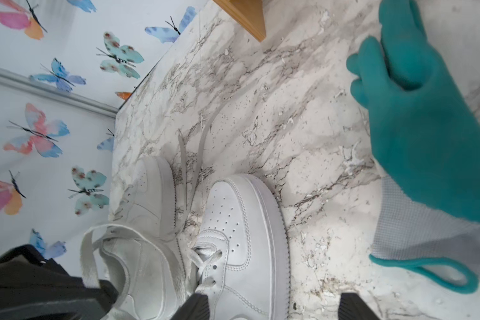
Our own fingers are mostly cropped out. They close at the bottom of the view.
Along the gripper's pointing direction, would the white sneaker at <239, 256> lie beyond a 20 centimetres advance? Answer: no
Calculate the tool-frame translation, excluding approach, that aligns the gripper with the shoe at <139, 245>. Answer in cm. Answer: 20.0 centimetres left, 13.8 centimetres down
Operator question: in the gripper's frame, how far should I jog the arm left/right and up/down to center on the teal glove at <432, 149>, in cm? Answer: 11.0 centimetres right, 4.3 centimetres up
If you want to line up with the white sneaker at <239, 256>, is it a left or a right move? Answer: left
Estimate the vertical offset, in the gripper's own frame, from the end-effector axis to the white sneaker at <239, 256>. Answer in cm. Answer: 6.6 centimetres down
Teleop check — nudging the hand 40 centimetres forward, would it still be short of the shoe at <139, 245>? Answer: no
